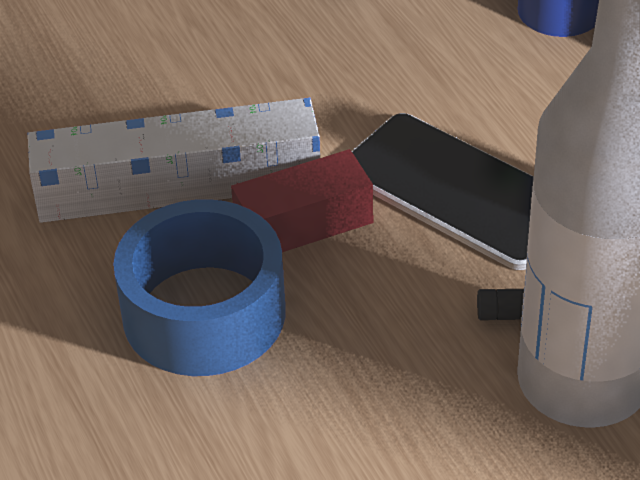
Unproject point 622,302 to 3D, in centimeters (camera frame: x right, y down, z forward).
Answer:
(15.6, 3.2, 88.0)

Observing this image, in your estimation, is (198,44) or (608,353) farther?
(198,44)

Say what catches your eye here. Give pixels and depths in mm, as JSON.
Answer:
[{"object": "block", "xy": [311, 199], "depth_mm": 1038}]

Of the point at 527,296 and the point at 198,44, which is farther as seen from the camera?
the point at 198,44

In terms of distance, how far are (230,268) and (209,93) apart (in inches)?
6.60

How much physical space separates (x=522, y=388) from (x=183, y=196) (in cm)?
25.6

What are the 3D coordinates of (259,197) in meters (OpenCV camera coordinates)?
(-0.037, -0.026, 1.041)

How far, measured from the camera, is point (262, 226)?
1.00 meters

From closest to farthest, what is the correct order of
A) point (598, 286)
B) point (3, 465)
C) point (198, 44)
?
point (598, 286) < point (3, 465) < point (198, 44)

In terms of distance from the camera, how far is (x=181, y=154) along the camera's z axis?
3.463ft

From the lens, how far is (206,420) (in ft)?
3.16

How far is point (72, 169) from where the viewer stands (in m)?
1.05

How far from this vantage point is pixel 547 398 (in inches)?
37.35

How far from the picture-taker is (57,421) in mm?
966

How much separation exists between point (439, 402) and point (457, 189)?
16.6cm

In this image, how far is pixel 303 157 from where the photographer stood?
3.520 ft

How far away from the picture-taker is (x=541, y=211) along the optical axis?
2.836 ft

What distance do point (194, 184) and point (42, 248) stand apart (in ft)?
0.34
